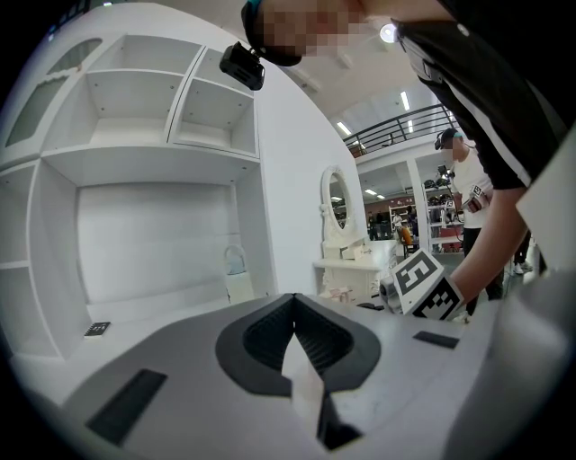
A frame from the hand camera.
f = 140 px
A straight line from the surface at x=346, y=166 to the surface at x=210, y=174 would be 189 cm long.
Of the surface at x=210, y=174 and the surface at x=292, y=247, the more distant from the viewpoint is the surface at x=292, y=247.
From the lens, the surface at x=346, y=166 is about 180 cm away.
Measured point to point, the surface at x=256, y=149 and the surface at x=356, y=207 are 174 cm apart.
